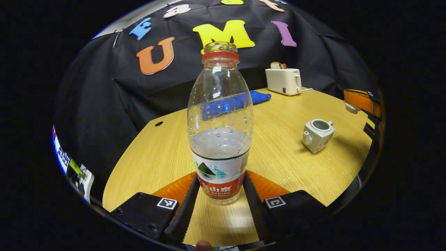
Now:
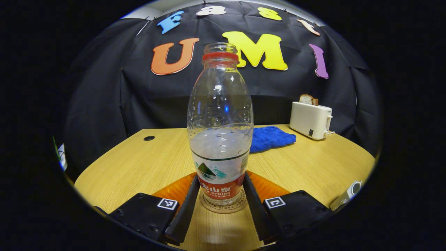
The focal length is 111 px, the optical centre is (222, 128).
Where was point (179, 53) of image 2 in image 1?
[161, 52]
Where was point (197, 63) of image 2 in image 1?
[179, 57]
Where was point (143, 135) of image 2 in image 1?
[153, 123]
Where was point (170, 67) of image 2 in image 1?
[157, 65]
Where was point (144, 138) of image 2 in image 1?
[155, 125]
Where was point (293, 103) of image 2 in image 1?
[266, 70]
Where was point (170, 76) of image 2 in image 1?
[160, 73]
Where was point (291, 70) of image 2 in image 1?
[258, 45]
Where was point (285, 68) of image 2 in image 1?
[253, 44]
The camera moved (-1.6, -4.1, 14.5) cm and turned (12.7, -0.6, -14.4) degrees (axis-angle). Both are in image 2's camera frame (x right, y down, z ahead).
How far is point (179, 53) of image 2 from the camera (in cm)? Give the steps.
Same point in image 1: (161, 52)
Lens distortion: too large to triangulate
Depth: about 43.9 cm
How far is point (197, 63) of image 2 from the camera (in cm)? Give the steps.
Same point in image 1: (179, 57)
Lens distortion: too large to triangulate
Depth: about 45.9 cm
